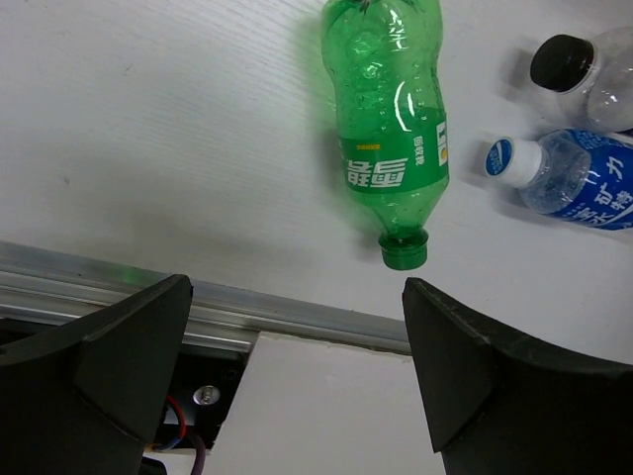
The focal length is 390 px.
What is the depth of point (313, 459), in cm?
36.4
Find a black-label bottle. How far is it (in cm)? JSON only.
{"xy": [584, 69], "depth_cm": 22.6}
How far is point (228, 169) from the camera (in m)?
0.239
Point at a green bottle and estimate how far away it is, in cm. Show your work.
Location: (391, 130)
Endpoints: (338, 136), (446, 131)
Apparent span = √((446 − 338)² + (136 − 131)²) = 108 px
Real span ≈ 5.7 cm
Distance from the camera = focal length × real span / apparent span = 390 × 5.7 / 108 = 20.6 cm
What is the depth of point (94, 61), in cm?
19.9
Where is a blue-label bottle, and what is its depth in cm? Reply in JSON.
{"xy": [580, 183], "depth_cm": 24.4}
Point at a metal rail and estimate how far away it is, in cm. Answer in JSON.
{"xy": [298, 312], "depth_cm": 30.0}
